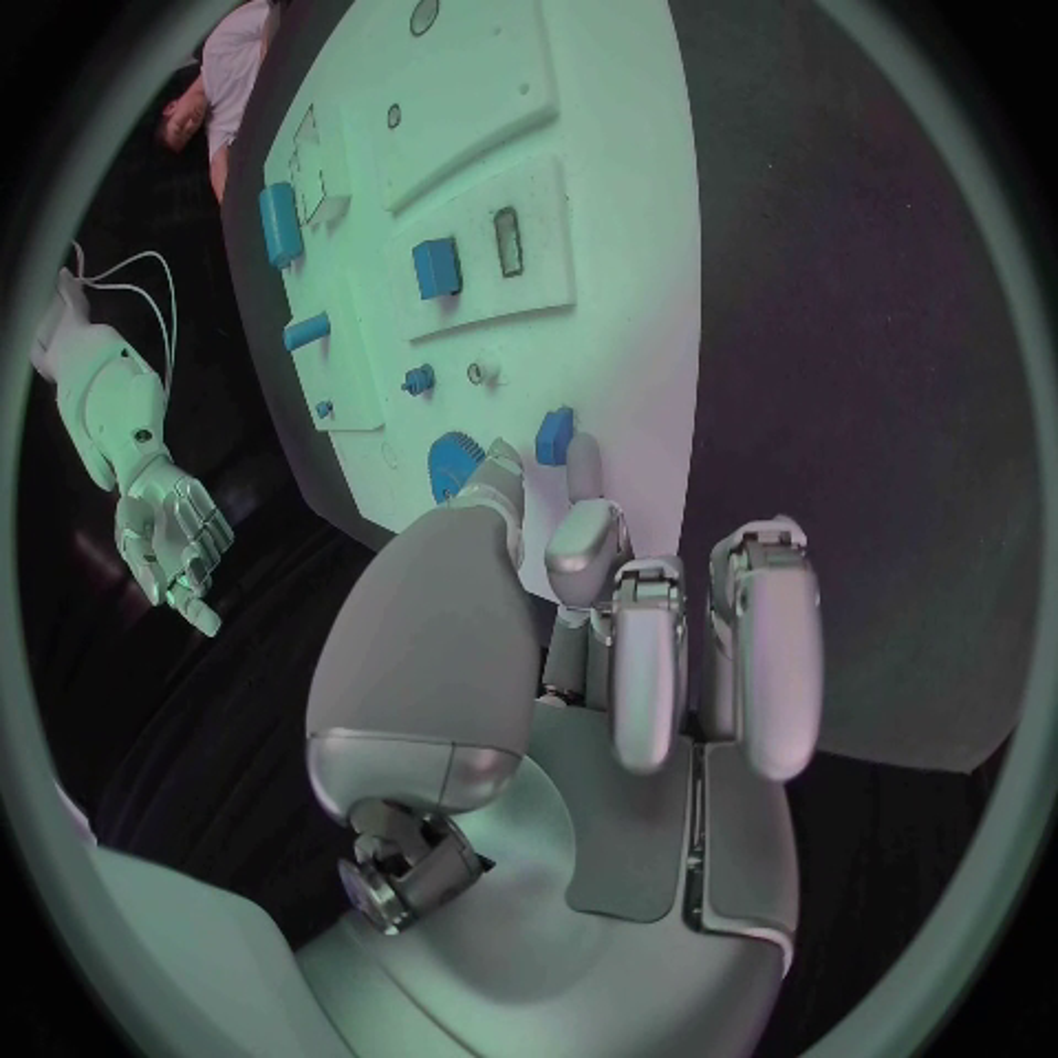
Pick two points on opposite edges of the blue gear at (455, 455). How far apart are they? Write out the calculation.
Real size ≈ 4.1 cm
Edge pixels: (433, 486), (468, 438)
Size in the image = √((468 - 433)² + (486 - 438)²) = 59 px
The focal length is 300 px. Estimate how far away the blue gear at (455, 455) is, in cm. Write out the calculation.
Distance from the camera = focal length × real size / size in the image = 300 × 4.1 / 59 = 20.8 cm
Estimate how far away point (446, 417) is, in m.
0.20
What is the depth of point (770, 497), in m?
0.11
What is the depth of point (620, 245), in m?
0.10
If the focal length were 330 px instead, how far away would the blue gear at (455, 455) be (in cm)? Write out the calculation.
Distance from the camera = focal length × real size / size in the image = 330 × 4.1 / 59 = 22.9 cm
